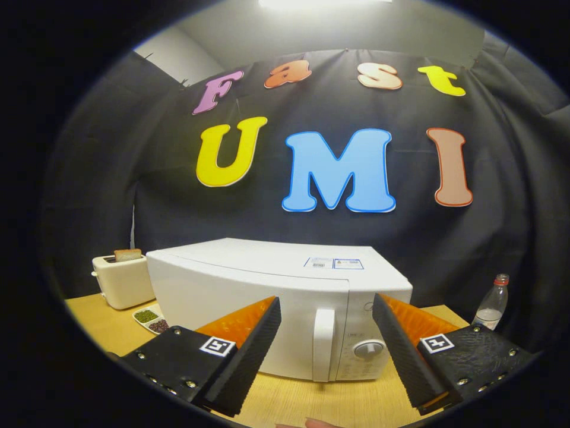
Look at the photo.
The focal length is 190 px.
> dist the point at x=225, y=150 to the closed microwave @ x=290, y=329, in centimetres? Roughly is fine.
Roughly 70 centimetres.
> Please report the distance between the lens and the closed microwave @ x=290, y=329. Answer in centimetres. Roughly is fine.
Estimated at 20 centimetres.
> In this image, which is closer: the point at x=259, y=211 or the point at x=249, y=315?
That's the point at x=249, y=315.
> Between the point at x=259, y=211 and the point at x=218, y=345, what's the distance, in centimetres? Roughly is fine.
About 56 centimetres apart.
